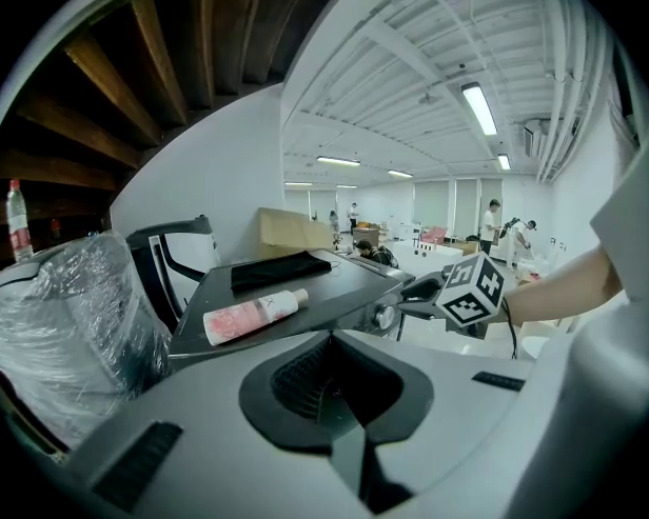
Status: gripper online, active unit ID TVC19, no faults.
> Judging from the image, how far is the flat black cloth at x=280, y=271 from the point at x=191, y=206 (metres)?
1.3
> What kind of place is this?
It is a large white indoor workspace with ceiling lights and people in the background.
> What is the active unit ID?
The active unit ID is TVC19.
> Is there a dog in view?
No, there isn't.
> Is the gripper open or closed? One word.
Open
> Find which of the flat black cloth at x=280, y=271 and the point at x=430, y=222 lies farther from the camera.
point at x=430, y=222
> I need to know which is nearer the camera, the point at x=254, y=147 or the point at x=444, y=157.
point at x=254, y=147
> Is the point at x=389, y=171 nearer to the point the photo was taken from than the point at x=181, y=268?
no
